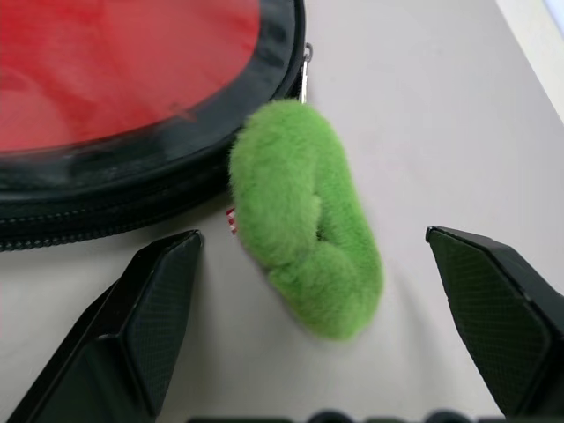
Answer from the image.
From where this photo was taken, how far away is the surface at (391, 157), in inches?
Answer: Approx. 6.2 in.
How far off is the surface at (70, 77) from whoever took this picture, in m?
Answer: Approx. 0.091 m.
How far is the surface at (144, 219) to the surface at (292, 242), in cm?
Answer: Approx. 4.0 cm.
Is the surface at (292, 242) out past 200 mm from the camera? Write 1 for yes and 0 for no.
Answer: 0
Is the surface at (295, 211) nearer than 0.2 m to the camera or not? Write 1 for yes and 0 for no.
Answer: 1
